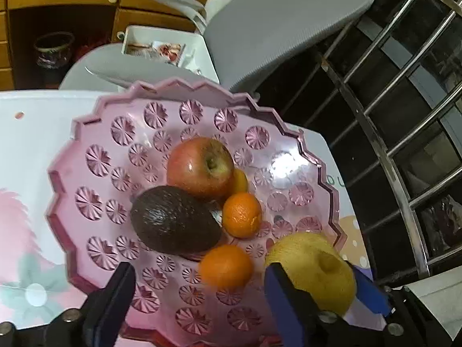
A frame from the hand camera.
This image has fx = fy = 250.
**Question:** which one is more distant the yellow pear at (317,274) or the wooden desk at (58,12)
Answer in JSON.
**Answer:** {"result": "wooden desk"}

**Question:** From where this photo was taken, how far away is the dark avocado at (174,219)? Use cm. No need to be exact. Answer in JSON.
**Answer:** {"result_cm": 19}

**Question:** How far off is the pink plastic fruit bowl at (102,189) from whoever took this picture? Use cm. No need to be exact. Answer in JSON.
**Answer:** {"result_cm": 20}

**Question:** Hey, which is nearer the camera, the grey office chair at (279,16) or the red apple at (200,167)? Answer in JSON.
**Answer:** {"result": "red apple"}

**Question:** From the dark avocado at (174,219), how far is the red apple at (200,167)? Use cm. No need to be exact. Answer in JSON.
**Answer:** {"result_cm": 5}

